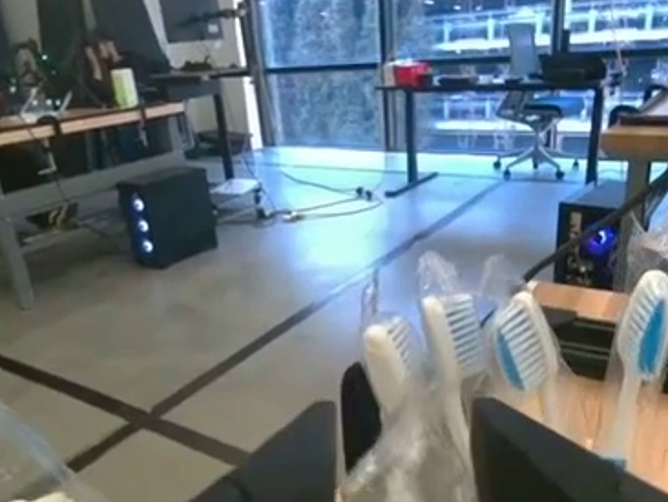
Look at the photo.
> Find the distance between the white toothbrush near (395, 360) and the camera. A rough figure will do.
Approximately 7 inches
